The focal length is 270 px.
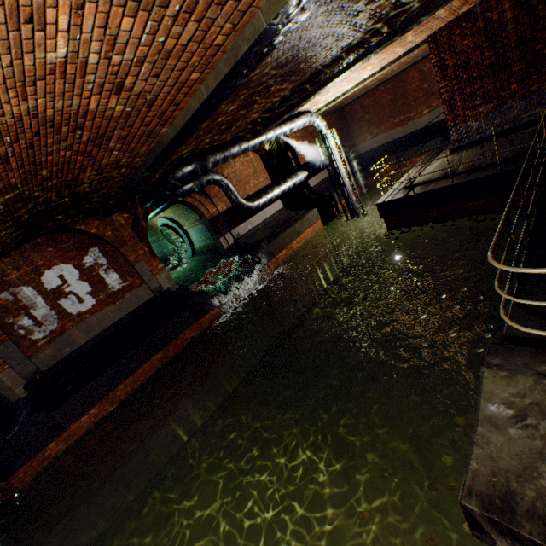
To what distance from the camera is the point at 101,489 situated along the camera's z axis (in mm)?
8836

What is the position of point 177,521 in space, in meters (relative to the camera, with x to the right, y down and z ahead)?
(-3.09, 8.00, 8.78)

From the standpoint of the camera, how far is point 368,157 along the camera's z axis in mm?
22000

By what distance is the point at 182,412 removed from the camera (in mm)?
10570

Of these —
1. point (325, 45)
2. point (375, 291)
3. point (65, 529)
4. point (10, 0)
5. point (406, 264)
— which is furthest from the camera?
point (375, 291)

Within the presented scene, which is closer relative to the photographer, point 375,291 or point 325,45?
point 325,45

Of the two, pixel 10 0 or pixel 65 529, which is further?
pixel 65 529

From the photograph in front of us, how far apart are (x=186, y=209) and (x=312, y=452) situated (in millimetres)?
13498

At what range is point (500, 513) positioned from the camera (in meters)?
2.27

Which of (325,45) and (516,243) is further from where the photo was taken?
(516,243)

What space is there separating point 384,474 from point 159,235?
66.8 feet

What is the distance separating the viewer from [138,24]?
90.0 inches

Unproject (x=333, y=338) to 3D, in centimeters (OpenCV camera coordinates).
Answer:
(294, 315, 1316)

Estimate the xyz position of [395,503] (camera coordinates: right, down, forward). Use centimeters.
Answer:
(304, 574, 679)

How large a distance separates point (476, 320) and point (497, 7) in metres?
9.65

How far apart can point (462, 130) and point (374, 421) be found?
10.7 meters

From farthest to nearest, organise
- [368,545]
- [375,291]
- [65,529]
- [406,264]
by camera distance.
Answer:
[375,291] → [406,264] → [65,529] → [368,545]

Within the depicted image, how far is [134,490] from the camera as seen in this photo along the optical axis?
9.44 metres

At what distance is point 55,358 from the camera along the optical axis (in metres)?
9.96

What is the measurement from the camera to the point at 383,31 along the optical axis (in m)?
5.80

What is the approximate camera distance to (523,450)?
249 cm

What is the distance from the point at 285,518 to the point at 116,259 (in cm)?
1078

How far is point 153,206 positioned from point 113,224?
192 cm
